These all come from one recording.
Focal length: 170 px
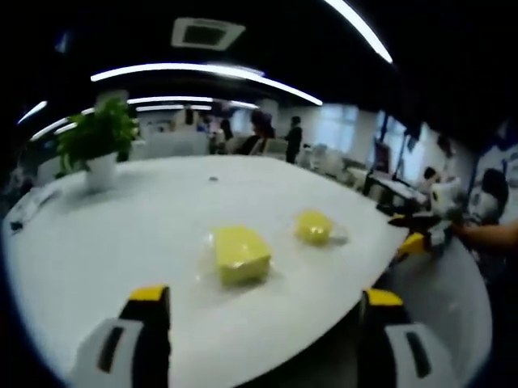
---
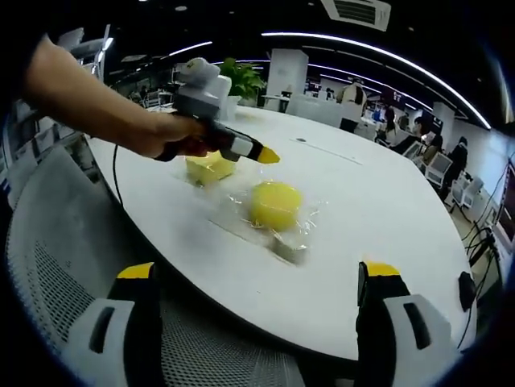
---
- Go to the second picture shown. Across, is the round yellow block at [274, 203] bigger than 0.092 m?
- no
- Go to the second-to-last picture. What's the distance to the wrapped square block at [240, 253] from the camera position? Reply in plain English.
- Approximately 0.221 m.
